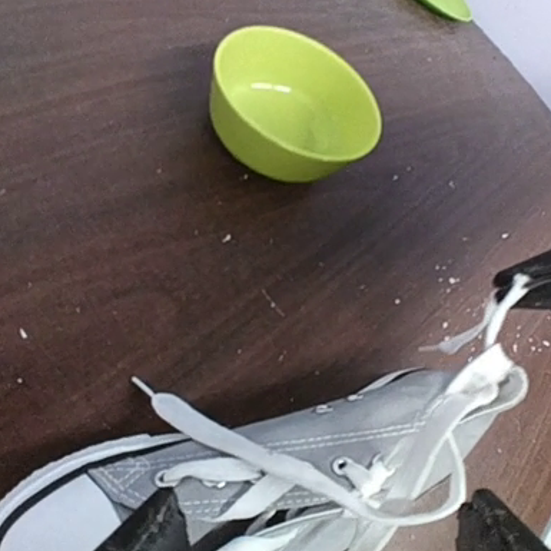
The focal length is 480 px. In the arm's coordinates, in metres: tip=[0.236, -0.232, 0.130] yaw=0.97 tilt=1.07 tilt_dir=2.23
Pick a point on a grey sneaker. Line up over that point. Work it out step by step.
Grey sneaker: at (285, 494)
Where the gripper would land: (225, 520)
Gap right in the picture ~ 0.021 m
Gap up in the picture ~ 0.011 m
Picture right, in the arm's axes = (cos(yaw), sin(yaw)) = (cos(0.97), sin(0.97)) = (0.565, 0.825)
Picture up, in the arm's axes = (-sin(yaw), cos(yaw)) = (-0.825, 0.565)
Move = gap right * picture right + gap up * picture up = 0.021 * (0.565, 0.825) + 0.011 * (-0.825, 0.565) = (0.003, 0.024) m
Goal = tip + move = (0.236, -0.232) + (0.003, 0.024) = (0.239, -0.208) m
Length of the move = sqrt(0.003**2 + 0.024**2) = 0.024 m
Lined up to begin with (within 0.02 m)? 0.024 >= 0.02, so no
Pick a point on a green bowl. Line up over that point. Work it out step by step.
Green bowl: at (295, 112)
Where the gripper would land: (225, 520)
Gap right in the picture ~ 0.035 m
Gap up in the picture ~ 0.257 m
Picture right, in the arm's axes = (cos(yaw), sin(yaw)) = (cos(0.97), sin(0.97)) = (0.565, 0.825)
Picture up, in the arm's axes = (-sin(yaw), cos(yaw)) = (-0.825, 0.565)
Move = gap right * picture right + gap up * picture up = 0.035 * (0.565, 0.825) + 0.257 * (-0.825, 0.565) = (-0.192, 0.174) m
Goal = tip + move = (0.236, -0.232) + (-0.192, 0.174) = (0.044, -0.058) m
Length of the move = sqrt((-0.192)**2 + 0.174**2) = 0.259 m
Lined up to begin with (within 0.02 m)? 0.259 >= 0.02, so no
